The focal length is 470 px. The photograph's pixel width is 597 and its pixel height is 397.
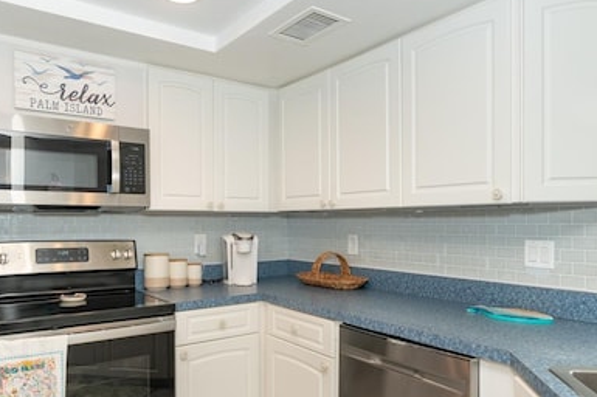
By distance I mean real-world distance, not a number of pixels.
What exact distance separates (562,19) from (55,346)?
7.15 feet

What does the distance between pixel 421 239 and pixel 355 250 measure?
470mm

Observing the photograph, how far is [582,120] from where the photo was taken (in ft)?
5.41

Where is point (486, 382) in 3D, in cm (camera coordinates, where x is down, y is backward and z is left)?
(57, -143, -58)

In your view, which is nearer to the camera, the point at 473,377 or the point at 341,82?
the point at 473,377

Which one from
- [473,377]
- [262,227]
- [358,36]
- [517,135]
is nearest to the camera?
[473,377]

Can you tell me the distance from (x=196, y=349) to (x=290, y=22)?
1536mm

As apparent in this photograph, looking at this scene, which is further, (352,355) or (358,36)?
(358,36)

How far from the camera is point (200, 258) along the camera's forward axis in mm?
2920

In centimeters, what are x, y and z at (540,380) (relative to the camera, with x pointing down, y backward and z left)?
(46, -116, -61)

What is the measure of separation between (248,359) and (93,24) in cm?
171

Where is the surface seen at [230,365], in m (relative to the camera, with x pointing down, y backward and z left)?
(0.84, -2.28, 0.34)

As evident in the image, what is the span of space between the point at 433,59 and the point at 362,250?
118 cm

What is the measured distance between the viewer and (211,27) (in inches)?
88.9

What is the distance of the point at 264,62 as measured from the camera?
8.23 ft

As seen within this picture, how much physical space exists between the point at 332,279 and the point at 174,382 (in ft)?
3.25

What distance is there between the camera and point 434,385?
1.54m

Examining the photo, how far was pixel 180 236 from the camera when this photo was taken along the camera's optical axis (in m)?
2.85

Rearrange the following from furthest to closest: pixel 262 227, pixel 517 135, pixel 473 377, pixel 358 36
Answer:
pixel 262 227 → pixel 358 36 → pixel 517 135 → pixel 473 377

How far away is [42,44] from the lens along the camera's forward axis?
2.22 m

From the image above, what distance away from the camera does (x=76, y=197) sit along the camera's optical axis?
2175mm

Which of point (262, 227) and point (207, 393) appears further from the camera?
point (262, 227)

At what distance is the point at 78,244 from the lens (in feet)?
7.73
